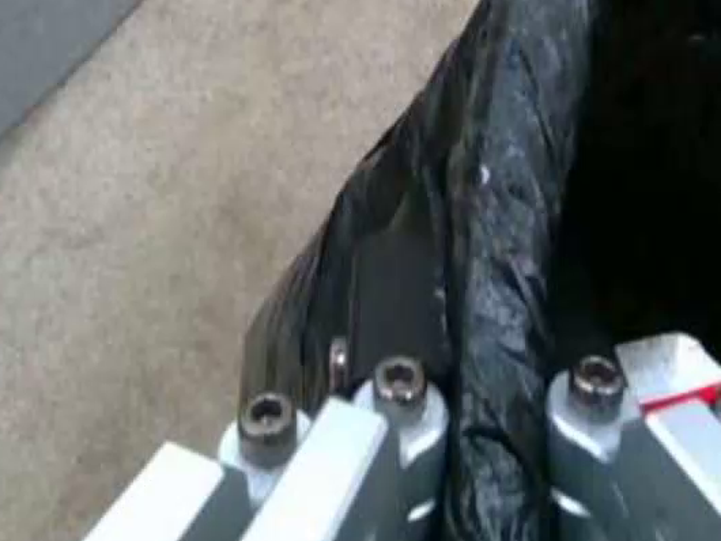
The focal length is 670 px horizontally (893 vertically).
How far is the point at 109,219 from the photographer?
50.2 centimetres

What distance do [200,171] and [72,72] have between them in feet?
0.44

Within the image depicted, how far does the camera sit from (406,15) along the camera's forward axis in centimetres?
61.0

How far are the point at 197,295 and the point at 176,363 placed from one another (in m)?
0.04

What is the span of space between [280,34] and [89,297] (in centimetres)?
23.8

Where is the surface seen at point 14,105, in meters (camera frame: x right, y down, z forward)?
(-0.262, -0.095, 0.514)

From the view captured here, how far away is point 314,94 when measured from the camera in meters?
0.56

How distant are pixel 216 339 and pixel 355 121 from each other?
7.15 inches

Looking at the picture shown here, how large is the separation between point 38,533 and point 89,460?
0.04m

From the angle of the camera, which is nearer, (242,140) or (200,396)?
(200,396)

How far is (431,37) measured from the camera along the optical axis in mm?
601

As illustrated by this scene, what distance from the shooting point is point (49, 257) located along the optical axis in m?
0.49

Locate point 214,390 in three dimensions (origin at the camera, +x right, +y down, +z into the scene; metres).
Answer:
(-0.096, 0.060, 0.452)

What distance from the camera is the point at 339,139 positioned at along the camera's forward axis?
0.55 m

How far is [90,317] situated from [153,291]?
43mm

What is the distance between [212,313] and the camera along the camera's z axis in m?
0.48

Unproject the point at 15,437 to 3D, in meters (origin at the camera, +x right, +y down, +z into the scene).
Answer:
(-0.216, 0.078, 0.433)

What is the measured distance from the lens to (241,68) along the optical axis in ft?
1.87

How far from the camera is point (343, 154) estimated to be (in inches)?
21.25
